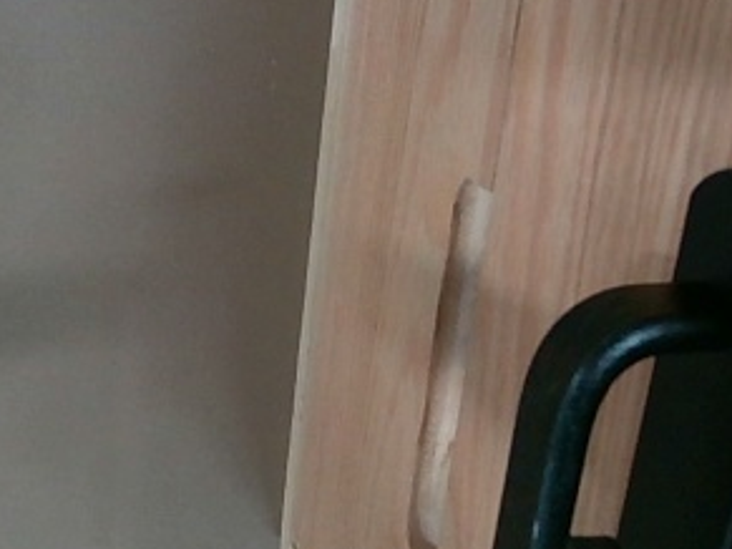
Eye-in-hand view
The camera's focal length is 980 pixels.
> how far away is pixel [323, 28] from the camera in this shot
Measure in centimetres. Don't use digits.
Thirty-nine centimetres
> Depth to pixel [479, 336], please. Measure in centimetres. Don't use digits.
Twenty-six centimetres
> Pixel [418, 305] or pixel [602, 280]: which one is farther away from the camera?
Pixel [418, 305]
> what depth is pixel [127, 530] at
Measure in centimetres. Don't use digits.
Forty-five centimetres
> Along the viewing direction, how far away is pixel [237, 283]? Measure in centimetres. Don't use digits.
Forty-two centimetres
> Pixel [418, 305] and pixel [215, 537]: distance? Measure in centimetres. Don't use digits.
Twenty-one centimetres
